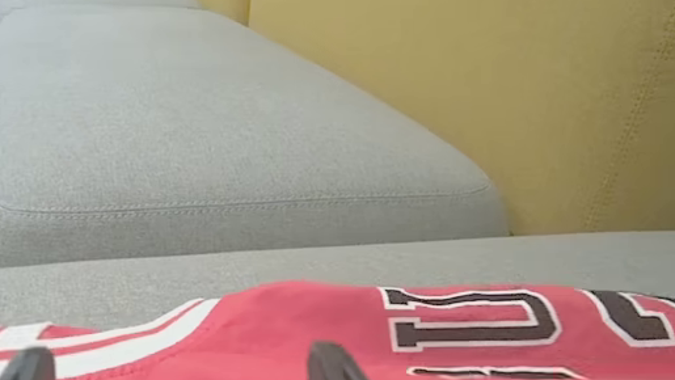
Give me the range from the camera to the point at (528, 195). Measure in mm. Roughly 778 millimetres from the viewpoint.
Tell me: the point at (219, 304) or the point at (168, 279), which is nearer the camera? Looks like the point at (219, 304).
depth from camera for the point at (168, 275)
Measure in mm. That's 376 millimetres.
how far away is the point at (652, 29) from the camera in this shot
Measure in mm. 676 millimetres, roughly.
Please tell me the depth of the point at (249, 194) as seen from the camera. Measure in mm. I'd estimate 603 millimetres.
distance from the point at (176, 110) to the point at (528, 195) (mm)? It's about 396 millimetres.
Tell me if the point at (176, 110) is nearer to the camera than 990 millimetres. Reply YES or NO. YES
